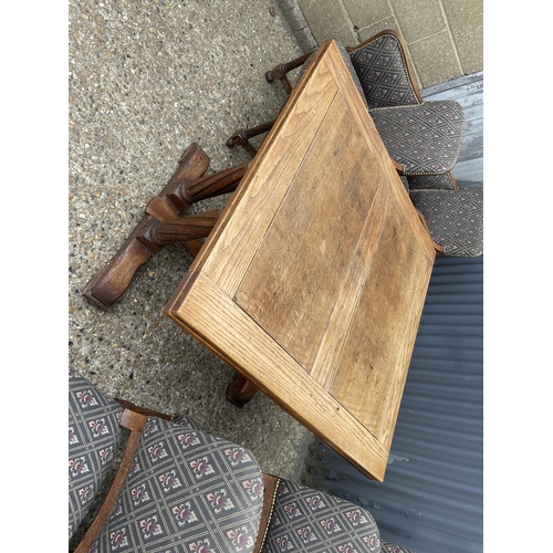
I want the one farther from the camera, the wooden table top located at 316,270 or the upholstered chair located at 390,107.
the upholstered chair
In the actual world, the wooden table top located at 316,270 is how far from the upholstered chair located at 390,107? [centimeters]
102.7 cm
